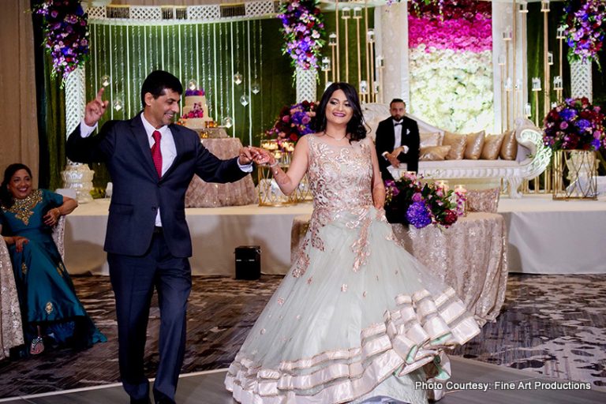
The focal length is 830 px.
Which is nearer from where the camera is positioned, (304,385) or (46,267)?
(304,385)

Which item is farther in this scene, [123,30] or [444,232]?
[123,30]

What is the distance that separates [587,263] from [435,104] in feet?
22.4

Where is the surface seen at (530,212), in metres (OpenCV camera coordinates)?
(2.30, 0.11, 8.44)

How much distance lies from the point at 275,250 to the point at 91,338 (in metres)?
3.22

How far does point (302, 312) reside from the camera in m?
4.01

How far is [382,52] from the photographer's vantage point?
1465 centimetres

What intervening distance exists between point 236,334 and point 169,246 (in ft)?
6.96

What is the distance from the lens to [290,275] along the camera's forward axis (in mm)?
4293

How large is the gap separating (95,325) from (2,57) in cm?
694

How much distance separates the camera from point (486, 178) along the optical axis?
39.2 ft

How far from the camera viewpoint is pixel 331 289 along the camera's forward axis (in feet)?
13.1

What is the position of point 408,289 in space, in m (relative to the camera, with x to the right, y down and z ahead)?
(0.50, 0.41, 3.93)

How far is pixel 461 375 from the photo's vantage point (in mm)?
4680

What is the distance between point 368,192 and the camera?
4.42m

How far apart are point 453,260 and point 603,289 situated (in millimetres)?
2003

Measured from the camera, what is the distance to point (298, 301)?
13.5ft

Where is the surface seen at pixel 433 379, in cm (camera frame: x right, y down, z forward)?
(65, 88, 414)

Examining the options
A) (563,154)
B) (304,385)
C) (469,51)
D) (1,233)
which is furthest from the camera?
(469,51)

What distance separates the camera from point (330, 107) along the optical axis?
14.4ft

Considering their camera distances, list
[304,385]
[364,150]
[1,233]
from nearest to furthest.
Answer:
[304,385]
[364,150]
[1,233]

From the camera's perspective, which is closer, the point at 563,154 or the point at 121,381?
the point at 121,381

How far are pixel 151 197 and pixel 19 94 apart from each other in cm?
898
